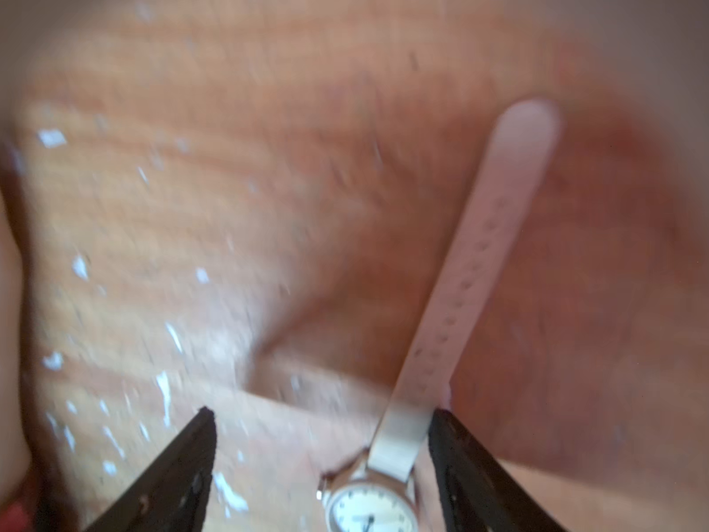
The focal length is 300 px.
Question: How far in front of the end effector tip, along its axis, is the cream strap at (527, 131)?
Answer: 1.9 centimeters

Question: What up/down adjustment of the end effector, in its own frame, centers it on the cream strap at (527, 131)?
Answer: 8.1 centimeters up

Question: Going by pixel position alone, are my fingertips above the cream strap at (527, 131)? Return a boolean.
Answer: false

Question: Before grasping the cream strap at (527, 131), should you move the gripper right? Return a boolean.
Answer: true

